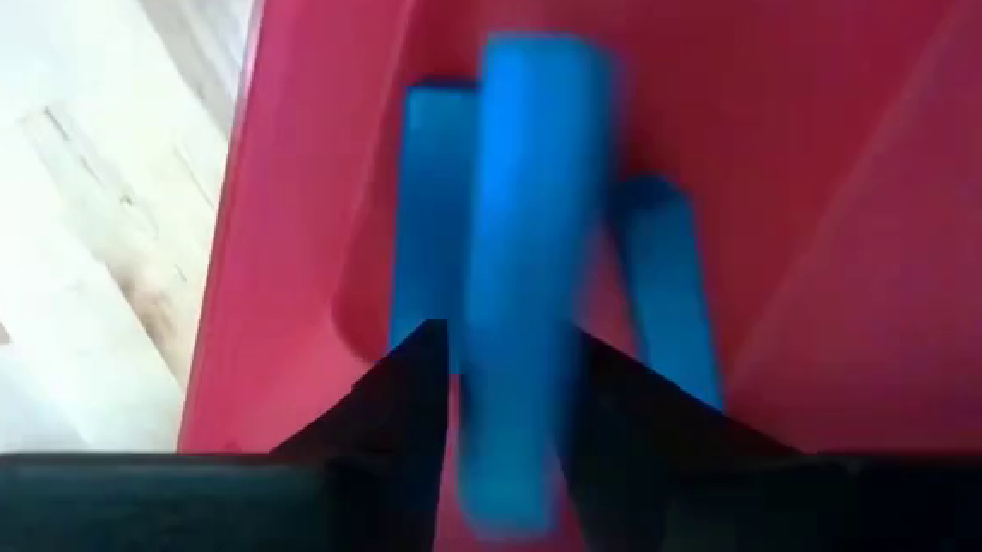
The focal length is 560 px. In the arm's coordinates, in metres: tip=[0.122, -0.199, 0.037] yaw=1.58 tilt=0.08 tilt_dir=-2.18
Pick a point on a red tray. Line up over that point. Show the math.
Red tray: pixel (845, 90)
Spot straight below the gripper: (490, 345)
Error right in the picture ≈ 0.078 m
Error up in the picture ≈ 0.048 m
Picture right, in the arm's axes = (cos(yaw), sin(yaw)) = (cos(1.58), sin(1.58)) = (-0.009, 1.000)
Picture up, in the arm's axes = (-sin(yaw), cos(yaw)) = (-1.000, -0.009)
Move = error right · picture right + error up · picture up = 0.078 · (-0.009, 1.000) + 0.048 · (-1.000, -0.009) = (-0.049, 0.078) m
Goal = tip + move = (0.122, -0.199) + (-0.049, 0.078) = (0.073, -0.121) m
Length of the move = √((-0.049)² + 0.078²) = 0.092 m
Lined up before moving (within 0.02 m)? 0.092 ≥ 0.02, so no
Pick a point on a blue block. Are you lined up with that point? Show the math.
Blue block: pixel (523, 261)
Spot straight below the gripper: (490, 345)
Error right in the picture ≈ 0.004 m
Error up in the picture ≈ 0.025 m
Picture right, in the arm's axes = (cos(yaw), sin(yaw)) = (cos(1.58), sin(1.58)) = (-0.009, 1.000)
Picture up, in the arm's axes = (-sin(yaw), cos(yaw)) = (-1.000, -0.009)
Move = error right · picture right + error up · picture up = 0.004 · (-0.009, 1.000) + 0.025 · (-1.000, -0.009) = (-0.025, 0.004) m
Goal = tip + move = (0.122, -0.199) + (-0.025, 0.004) = (0.097, -0.195) m
Length of the move = √((-0.025)² + 0.004²) = 0.025 m
Lined up (within 0.02 m)? 0.025 ≥ 0.02, so no
